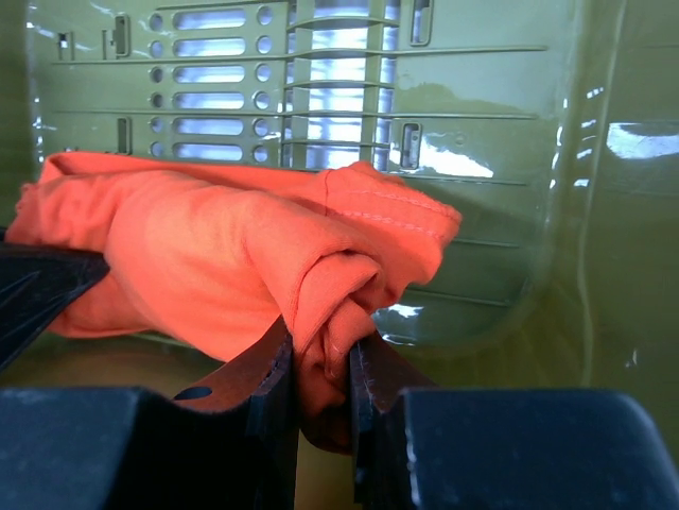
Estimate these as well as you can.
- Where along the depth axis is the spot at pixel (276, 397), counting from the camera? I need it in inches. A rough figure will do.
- approximately 3 inches
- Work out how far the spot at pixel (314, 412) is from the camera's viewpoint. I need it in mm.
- approximately 110 millimeters
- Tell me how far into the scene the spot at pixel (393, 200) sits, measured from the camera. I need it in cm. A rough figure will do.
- approximately 14 centimeters
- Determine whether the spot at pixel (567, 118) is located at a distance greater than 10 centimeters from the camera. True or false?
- true
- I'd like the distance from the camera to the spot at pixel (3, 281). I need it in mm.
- approximately 178 millimeters
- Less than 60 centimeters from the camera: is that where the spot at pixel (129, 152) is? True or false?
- true
